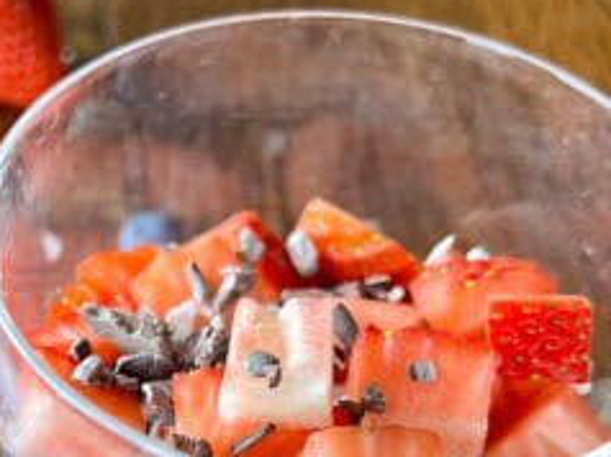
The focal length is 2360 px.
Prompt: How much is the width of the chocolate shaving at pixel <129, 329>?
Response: 0.5 cm

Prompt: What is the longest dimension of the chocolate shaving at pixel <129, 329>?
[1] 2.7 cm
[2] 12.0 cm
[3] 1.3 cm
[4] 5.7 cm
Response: 3

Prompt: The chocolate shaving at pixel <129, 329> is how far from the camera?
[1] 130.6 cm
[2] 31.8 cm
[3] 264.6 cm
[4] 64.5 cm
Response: 2

